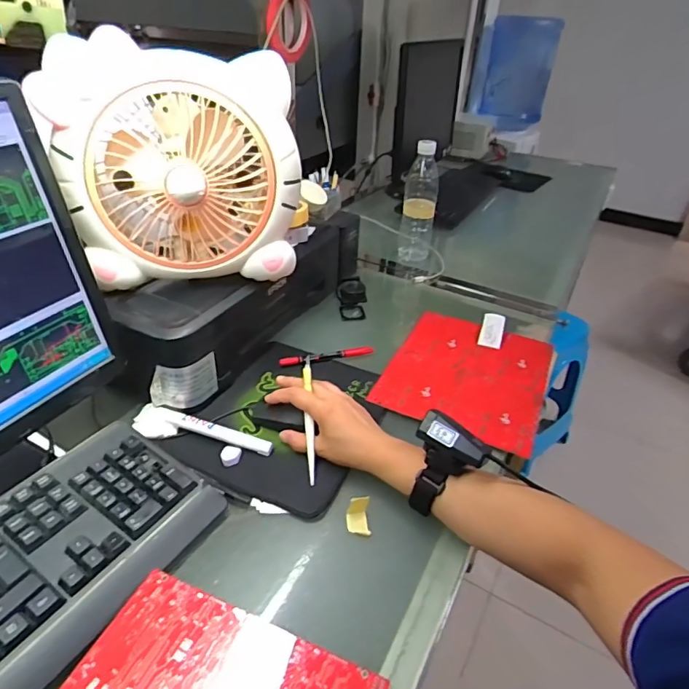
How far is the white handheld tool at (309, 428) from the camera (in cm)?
54.7
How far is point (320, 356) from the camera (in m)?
0.70
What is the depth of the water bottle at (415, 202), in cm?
99.3
